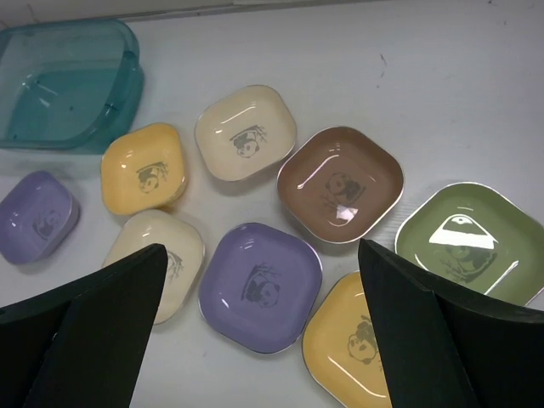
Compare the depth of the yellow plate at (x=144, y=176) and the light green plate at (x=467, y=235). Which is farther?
the yellow plate
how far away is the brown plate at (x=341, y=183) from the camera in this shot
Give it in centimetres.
roughly 45.9 centimetres
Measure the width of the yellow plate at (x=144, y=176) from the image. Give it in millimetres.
roughly 130 millimetres
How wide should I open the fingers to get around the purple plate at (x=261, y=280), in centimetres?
roughly 13.9 centimetres
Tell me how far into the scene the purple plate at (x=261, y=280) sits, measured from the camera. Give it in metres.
roughly 0.443 metres
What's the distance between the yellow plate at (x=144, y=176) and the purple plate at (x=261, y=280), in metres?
roughly 0.263 metres
